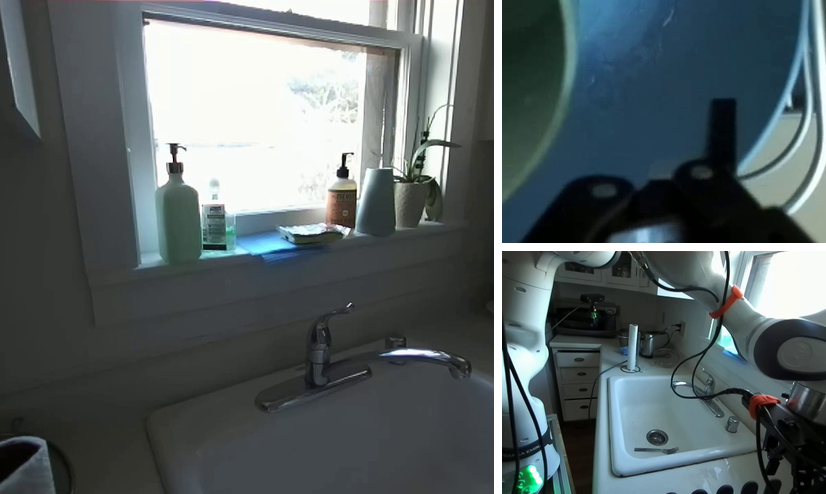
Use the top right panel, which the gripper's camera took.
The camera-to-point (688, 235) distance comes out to 4.7in.
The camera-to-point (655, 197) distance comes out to 4.9in.
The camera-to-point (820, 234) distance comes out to 14.1in.
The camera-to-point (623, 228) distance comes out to 4.5in.
